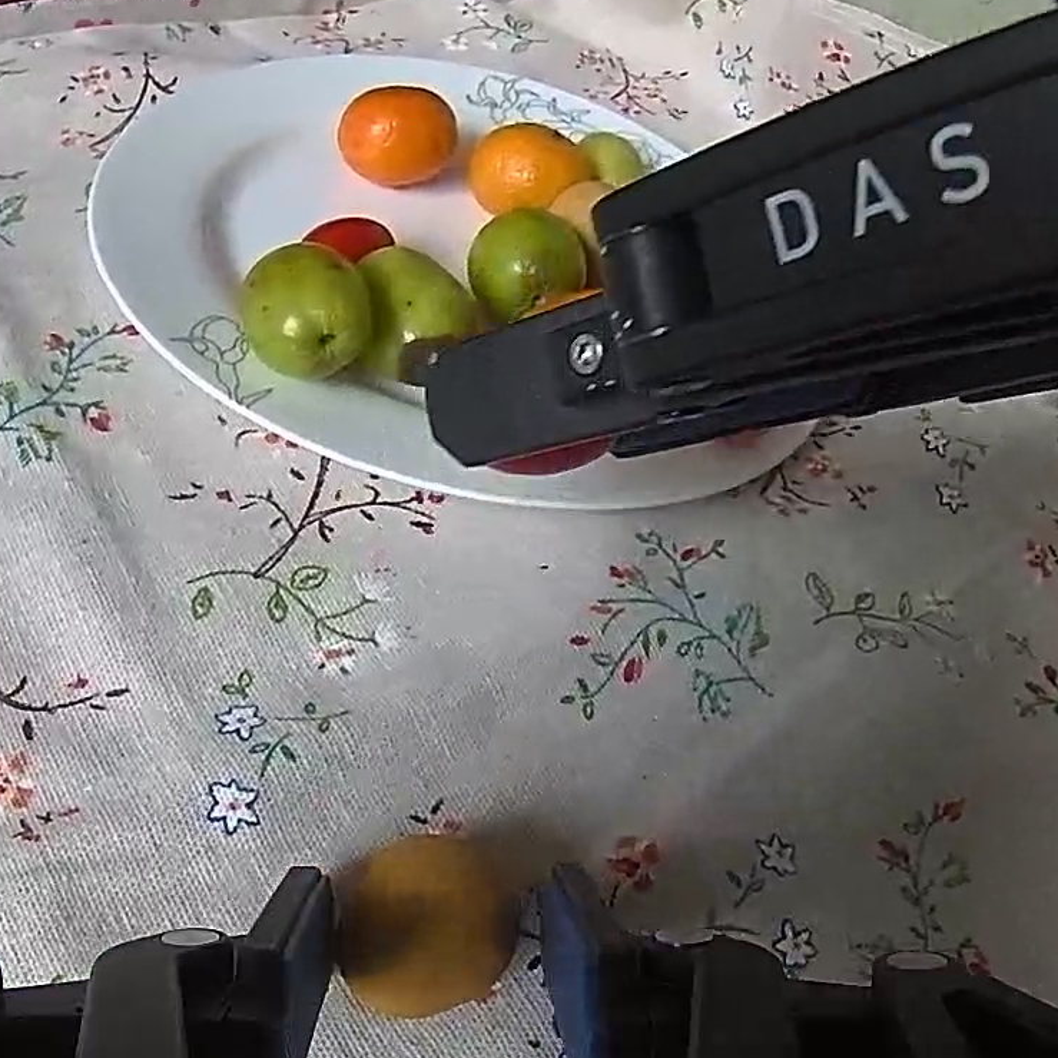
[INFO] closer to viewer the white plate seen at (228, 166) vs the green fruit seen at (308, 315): the green fruit
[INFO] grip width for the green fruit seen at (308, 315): 2.7 cm
